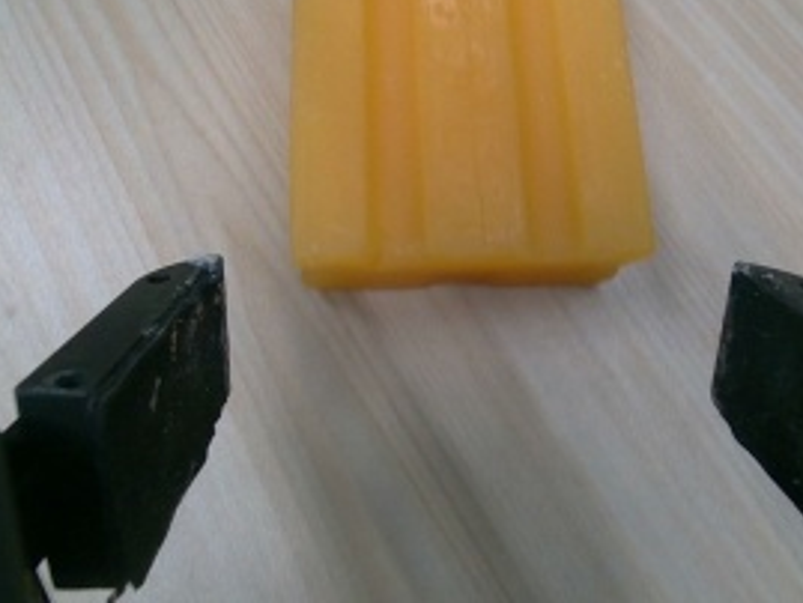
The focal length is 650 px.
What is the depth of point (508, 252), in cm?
12.6
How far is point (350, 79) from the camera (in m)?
0.133
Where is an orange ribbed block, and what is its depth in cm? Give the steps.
Position in the image: (467, 177)
Opposite edges: (294, 86), (631, 86)
Apparent span = 631 - 294 = 337 px
Real span ≈ 7.0 cm
Depth = focal length · real span / apparent span = 650 · 7.0 / 337 = 13.5 cm
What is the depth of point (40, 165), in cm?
15.7
